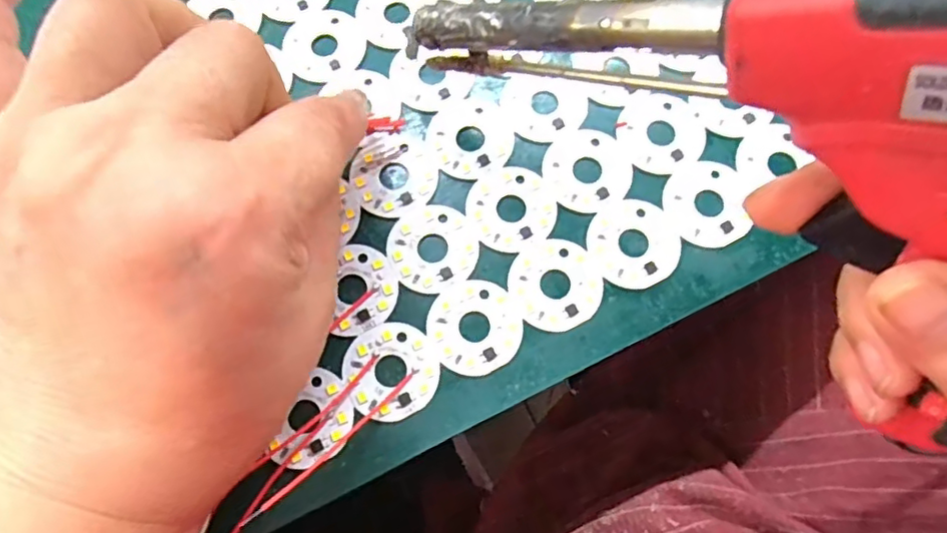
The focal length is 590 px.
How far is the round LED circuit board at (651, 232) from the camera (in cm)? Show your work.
Opposite edges: (586, 244), (681, 244)
Actual size ~ 3.2 cm
Apparent size = 681 - 586 = 95 px
Depth = focal length * actual size / apparent size = 590 * 3.2 / 95 = 19.9 cm
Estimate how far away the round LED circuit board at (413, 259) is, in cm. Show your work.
Opposite edges: (386, 249), (479, 249)
Actual size ~ 3.2 cm
Apparent size = 479 - 386 = 93 px
Depth = focal length * actual size / apparent size = 590 * 3.2 / 93 = 20.3 cm
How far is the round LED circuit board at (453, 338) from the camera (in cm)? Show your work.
Opposite edges: (426, 329), (523, 330)
Actual size ~ 3.2 cm
Apparent size = sqrt((523 - 426)**2 + (330 - 329)**2) = 97 px
Depth = focal length * actual size / apparent size = 590 * 3.2 / 97 = 19.5 cm
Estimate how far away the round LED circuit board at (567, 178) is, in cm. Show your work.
Opposite edges: (541, 171), (632, 171)
Actual size ~ 3.2 cm
Apparent size = 632 - 541 = 91 px
Depth = focal length * actual size / apparent size = 590 * 3.2 / 91 = 20.7 cm
